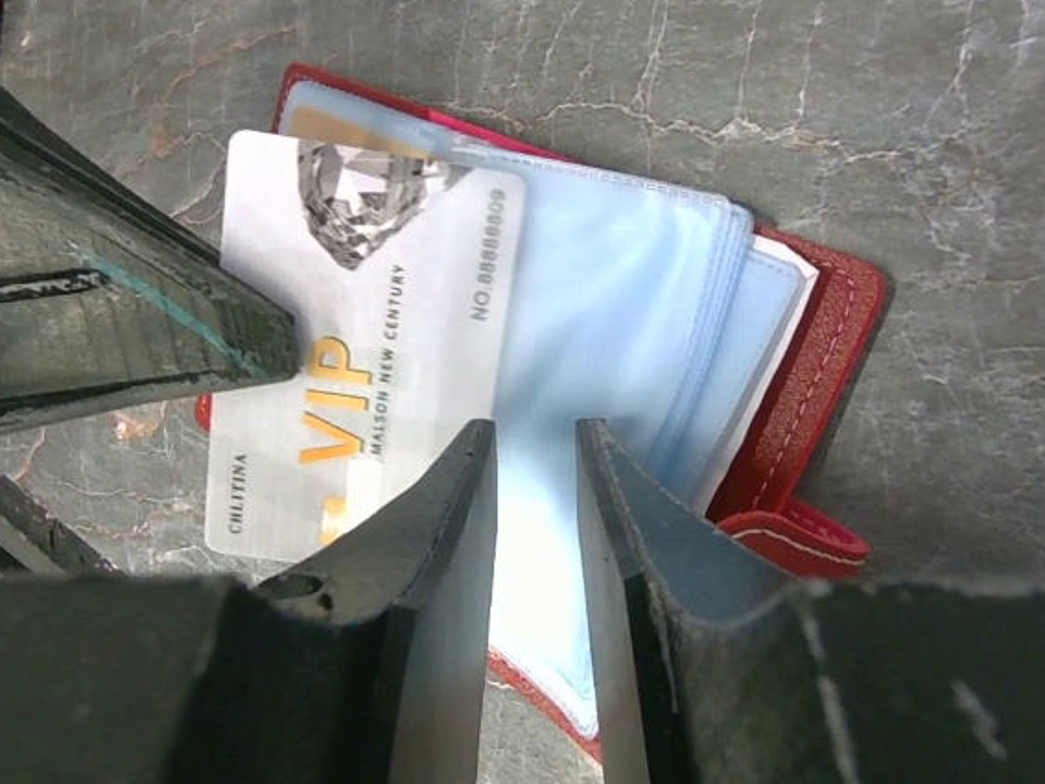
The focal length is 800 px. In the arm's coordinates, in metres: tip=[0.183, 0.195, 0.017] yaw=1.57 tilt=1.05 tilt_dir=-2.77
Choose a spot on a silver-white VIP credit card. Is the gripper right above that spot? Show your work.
Silver-white VIP credit card: pixel (384, 314)
Going straight down, the gripper lands at: (547, 435)
Gap right in the picture ≈ -0.026 m
Gap up in the picture ≈ 0.023 m
Picture right, in the arm's axes = (cos(yaw), sin(yaw)) = (cos(1.57), sin(1.57)) = (0.001, 1.000)
Picture up, in the arm's axes = (-sin(yaw), cos(yaw)) = (-1.000, 0.001)
Move = gap right × picture right + gap up × picture up = -0.026 × (0.001, 1.000) + 0.023 × (-1.000, 0.001) = (-0.023, -0.026) m
New position = tip + move = (0.183, 0.195) + (-0.023, -0.026) = (0.160, 0.169) m
Length of the move = √((-0.023)² + (-0.026)²) = 0.035 m
Lined up (within 0.02 m)? 0.035 ≥ 0.02, so no
